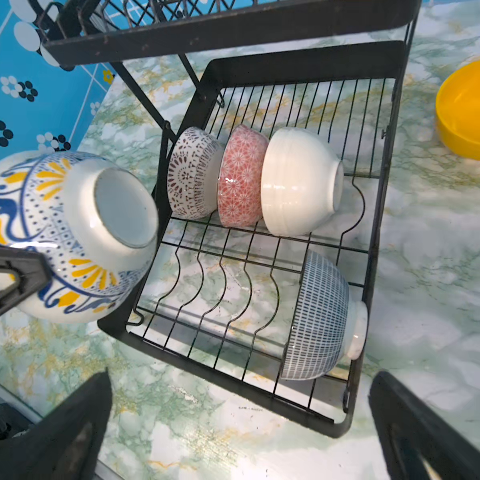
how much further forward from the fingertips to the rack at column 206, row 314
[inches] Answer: 8.2 inches.
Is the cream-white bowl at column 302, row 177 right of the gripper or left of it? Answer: Right.
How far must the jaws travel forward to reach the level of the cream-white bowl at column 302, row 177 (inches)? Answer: 7.7 inches.
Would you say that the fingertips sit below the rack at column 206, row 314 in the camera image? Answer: Yes.
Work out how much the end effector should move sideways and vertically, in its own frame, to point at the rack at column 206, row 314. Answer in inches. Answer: Left by 1.4 inches; down by 6.1 inches.
